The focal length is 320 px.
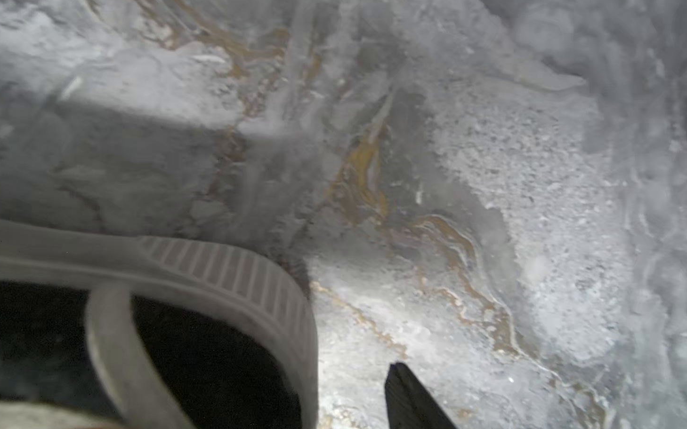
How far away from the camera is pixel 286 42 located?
0.11 m

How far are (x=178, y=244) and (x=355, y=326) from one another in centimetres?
8.0

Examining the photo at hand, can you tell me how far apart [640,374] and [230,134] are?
0.24 meters

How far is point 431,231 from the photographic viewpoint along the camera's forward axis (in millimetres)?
139

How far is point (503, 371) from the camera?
6.57 inches

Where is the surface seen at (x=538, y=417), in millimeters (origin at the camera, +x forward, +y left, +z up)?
(180, -98, -97)

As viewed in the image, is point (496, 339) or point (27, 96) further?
point (496, 339)

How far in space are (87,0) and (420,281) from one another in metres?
0.15

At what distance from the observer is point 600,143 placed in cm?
15.0

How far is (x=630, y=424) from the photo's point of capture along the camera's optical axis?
0.20 metres

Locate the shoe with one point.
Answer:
(237, 290)

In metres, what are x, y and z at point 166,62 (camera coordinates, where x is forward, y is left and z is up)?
(0.098, 0.059, 0.048)

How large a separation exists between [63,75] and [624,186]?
22.8cm

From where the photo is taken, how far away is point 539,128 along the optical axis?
0.462ft

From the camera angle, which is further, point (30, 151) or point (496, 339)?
point (496, 339)

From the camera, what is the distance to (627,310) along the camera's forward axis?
0.18m

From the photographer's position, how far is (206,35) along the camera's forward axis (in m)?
0.10

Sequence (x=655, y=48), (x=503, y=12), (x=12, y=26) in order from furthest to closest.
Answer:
1. (x=655, y=48)
2. (x=503, y=12)
3. (x=12, y=26)
